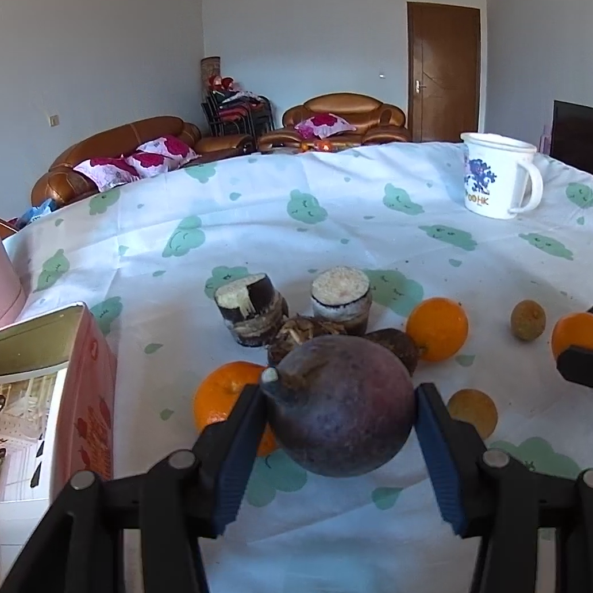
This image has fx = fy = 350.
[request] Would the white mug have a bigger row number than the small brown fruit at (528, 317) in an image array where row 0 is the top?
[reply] no
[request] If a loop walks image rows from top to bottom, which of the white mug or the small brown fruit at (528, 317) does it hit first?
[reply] the white mug
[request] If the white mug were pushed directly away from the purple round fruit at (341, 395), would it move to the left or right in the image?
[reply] right
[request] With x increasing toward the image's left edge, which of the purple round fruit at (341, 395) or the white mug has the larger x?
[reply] the purple round fruit
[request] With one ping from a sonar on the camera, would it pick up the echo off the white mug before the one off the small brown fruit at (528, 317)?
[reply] no
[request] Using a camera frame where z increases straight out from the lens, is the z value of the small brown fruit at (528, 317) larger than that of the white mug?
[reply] no
